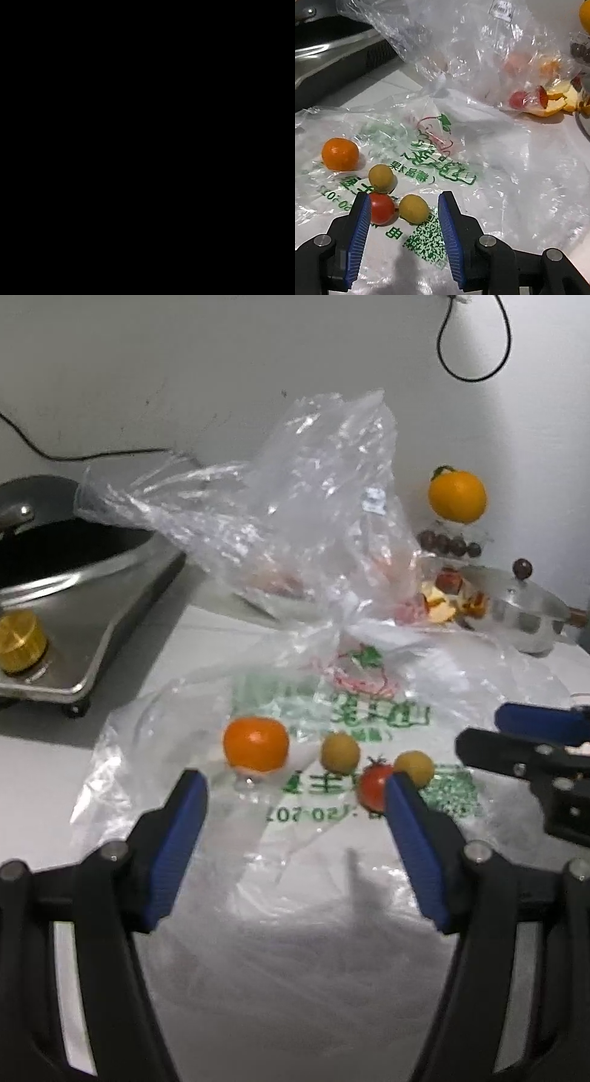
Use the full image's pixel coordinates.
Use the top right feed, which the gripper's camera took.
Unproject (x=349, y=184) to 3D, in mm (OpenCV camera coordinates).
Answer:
(-97, 40, 224)

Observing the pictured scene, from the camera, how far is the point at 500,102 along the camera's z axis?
1.026 feet

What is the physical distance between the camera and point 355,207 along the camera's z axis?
0.326 ft

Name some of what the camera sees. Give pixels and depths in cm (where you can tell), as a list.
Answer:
- crumpled clear bag (474, 18)
- red tomato (383, 208): 18.4 cm
- wok (318, 33): 34.6 cm
- mandarin (340, 153): 21.6 cm
- flat printed plastic bag (444, 170): 24.8 cm

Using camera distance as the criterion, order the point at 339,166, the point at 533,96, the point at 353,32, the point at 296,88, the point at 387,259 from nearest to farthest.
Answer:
the point at 387,259 < the point at 339,166 < the point at 296,88 < the point at 533,96 < the point at 353,32

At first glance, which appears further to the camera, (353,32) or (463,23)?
(353,32)

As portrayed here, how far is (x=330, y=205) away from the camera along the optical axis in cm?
20.2

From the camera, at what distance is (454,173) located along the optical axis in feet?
0.81

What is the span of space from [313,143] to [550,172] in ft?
0.83

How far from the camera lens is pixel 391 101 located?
0.899ft

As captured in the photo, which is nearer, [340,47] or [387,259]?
[387,259]

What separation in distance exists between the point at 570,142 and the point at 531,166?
151 millimetres

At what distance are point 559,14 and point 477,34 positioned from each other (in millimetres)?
325

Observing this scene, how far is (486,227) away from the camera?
0.19m

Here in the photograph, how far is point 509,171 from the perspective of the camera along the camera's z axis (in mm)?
207

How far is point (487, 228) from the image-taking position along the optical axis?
7.56 inches

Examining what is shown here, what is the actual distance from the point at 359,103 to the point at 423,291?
293 millimetres

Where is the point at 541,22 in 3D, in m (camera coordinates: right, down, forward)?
(0.255, -0.296, 0.458)
